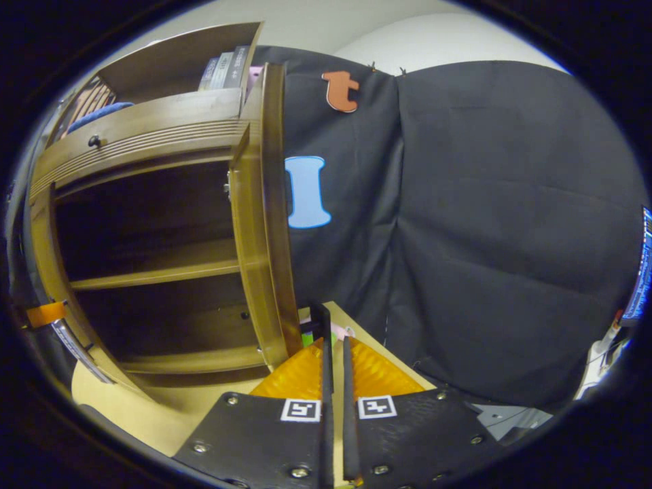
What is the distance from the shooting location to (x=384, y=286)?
1.11 m

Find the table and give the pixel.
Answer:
(118,400)

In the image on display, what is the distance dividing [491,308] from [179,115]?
1.08m

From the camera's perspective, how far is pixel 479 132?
1.724 ft

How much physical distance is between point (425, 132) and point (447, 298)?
32.05 inches

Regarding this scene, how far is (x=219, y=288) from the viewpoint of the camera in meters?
0.68

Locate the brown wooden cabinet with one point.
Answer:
(138,136)

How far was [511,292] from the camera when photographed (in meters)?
0.54

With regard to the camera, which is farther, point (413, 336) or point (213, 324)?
point (413, 336)

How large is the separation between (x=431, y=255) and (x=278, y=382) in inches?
35.97

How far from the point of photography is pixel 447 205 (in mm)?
746

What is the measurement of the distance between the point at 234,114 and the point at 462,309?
101.5cm

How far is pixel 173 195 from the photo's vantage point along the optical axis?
500mm

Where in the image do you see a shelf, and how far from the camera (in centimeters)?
(155, 272), 34.1 centimeters

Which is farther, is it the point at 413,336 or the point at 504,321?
the point at 413,336

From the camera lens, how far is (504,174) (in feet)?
1.64

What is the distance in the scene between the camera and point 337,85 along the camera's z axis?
28.53 inches

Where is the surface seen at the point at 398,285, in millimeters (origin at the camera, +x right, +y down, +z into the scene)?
(390, 250, 1106)

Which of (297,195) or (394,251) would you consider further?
(394,251)

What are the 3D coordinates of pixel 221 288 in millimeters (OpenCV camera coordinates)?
(-367, 171, 683)
